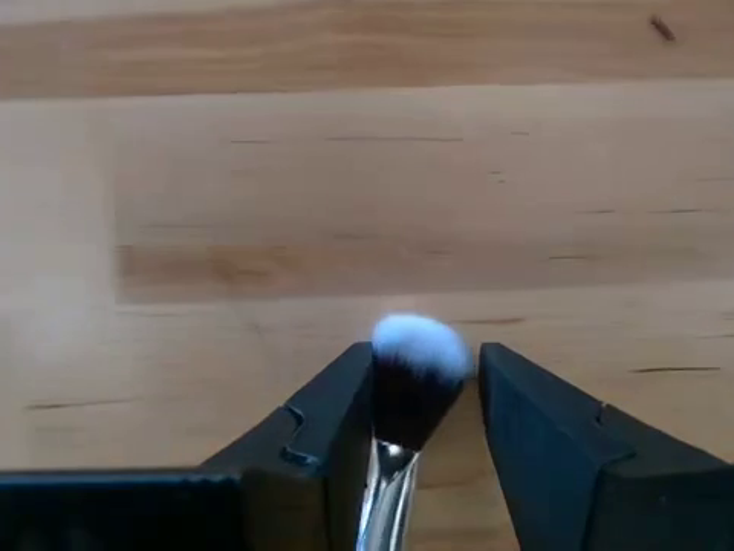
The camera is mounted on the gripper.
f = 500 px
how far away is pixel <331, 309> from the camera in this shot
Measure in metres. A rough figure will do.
Around 0.10 m.

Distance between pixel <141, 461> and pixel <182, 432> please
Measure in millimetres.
11 mm or so.

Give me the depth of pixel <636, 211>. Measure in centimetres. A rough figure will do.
Somewhere near 10 cm.

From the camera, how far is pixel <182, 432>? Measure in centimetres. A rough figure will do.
11 cm, roughly.

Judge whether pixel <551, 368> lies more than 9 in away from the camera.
No

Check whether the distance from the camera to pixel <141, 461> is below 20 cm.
Yes

